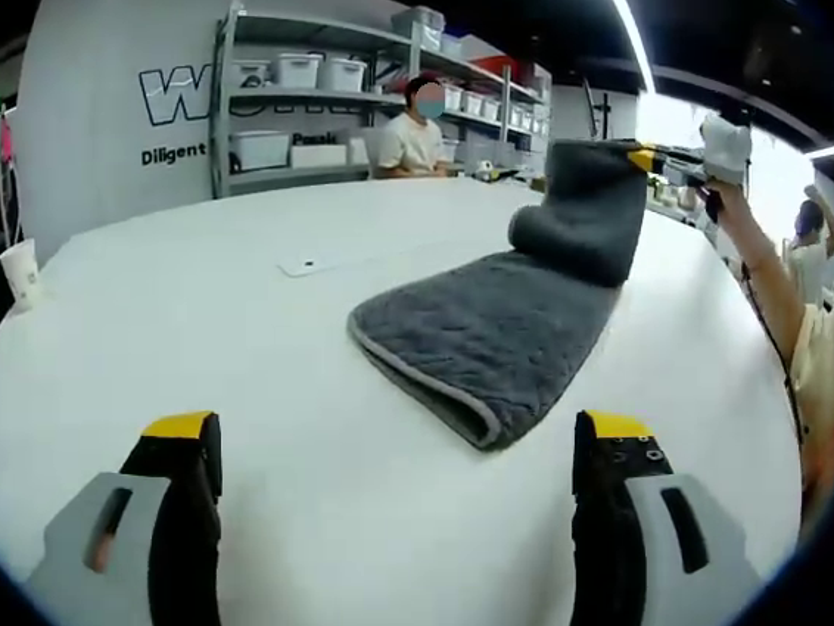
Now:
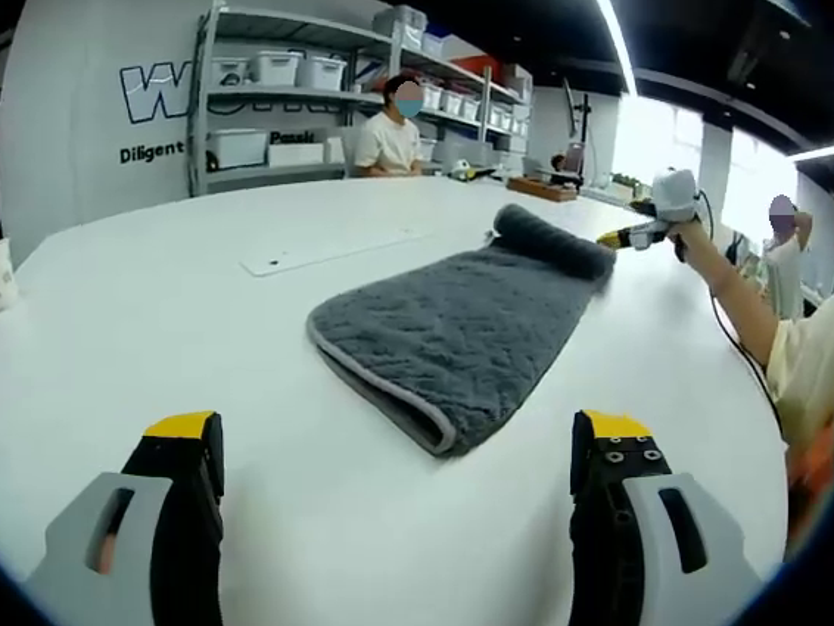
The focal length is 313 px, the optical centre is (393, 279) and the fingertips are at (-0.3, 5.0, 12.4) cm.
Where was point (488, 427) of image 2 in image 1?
[529, 421]
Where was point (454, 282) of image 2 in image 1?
[488, 282]
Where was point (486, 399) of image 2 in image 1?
[526, 395]
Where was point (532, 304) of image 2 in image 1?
[561, 305]
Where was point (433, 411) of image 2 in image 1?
[480, 406]
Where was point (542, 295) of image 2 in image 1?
[569, 297]
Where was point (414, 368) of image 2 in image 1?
[457, 366]
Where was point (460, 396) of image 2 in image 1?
[502, 392]
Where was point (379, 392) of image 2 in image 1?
[425, 389]
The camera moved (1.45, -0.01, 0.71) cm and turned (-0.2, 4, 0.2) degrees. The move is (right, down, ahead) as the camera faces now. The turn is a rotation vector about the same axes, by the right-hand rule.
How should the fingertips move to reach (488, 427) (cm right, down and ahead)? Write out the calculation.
In image 1: (529, 421)
Lens distortion: too large to triangulate
Depth by eye ≈ 15.1 cm
Right of the camera ≈ 5.2 cm
Down from the camera ≈ 8.1 cm
From the fingertips = (right, down, depth) - fingertips = (5.2, 8.1, 15.1) - (-0.3, 5.0, 12.4) = (5.5, 3.1, 2.7) cm
Between the fingers? no
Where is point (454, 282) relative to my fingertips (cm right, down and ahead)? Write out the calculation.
In image 1: (488, 282)
Lens distortion: too large to triangulate
Depth by eye ≈ 30.9 cm
Right of the camera = (x - centre x) × depth / focal length = (454 - 393) × 30.9 / 313 = 6.0 cm
Down from the camera = (y - centre y) × depth / focal length = (282 - 279) × 30.9 / 313 = 0.3 cm
From the fingertips = (right, down, depth) - fingertips = (6.0, 0.3, 30.9) - (-0.3, 5.0, 12.4) = (6.3, -4.7, 18.5) cm
Between the fingers? no
